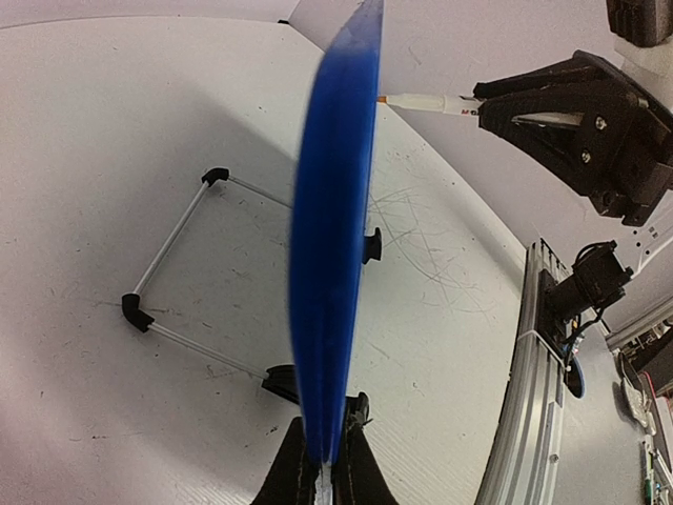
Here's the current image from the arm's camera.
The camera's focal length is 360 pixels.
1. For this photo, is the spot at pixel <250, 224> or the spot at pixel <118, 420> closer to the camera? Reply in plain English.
From the camera's viewpoint, the closer of the spot at pixel <250, 224> and the spot at pixel <118, 420> is the spot at pixel <118, 420>.
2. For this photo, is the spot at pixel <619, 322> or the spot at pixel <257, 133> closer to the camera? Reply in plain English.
From the camera's viewpoint, the closer of the spot at pixel <619, 322> and the spot at pixel <257, 133> is the spot at pixel <257, 133>.
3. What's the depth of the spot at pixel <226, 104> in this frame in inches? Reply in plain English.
The spot at pixel <226, 104> has a depth from the camera of 15.2 inches.
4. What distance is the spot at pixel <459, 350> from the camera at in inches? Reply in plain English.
The scene depth at the spot at pixel <459, 350> is 13.7 inches.
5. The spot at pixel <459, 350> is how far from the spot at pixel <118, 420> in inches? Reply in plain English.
The straight-line distance between the spot at pixel <118, 420> and the spot at pixel <459, 350> is 12.5 inches.
